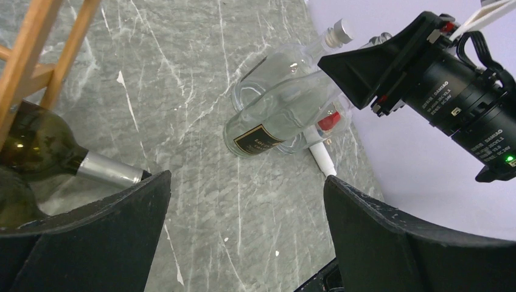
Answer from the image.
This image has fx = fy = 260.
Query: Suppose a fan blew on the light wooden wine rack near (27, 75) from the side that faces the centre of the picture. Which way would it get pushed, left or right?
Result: left
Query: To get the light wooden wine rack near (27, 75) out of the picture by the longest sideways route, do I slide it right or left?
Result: right
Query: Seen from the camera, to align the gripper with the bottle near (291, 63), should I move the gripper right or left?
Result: right
